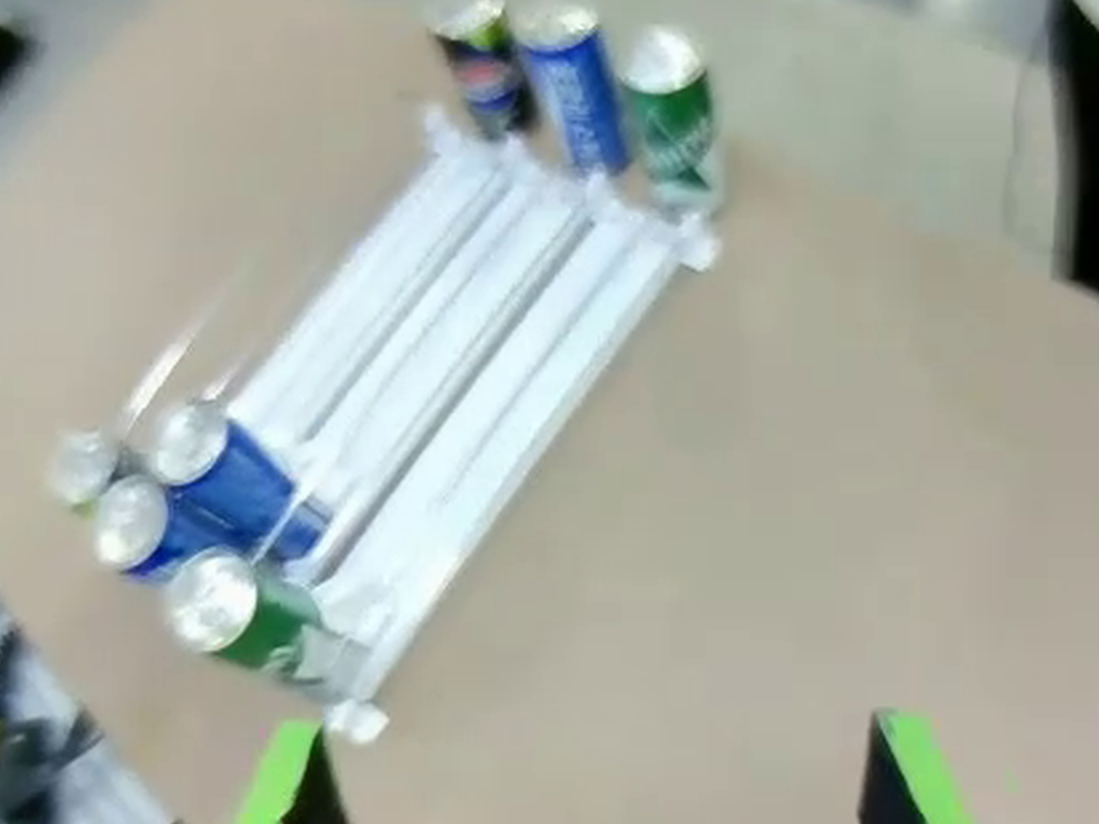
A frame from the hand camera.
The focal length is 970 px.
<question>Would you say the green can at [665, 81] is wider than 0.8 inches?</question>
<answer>Yes</answer>
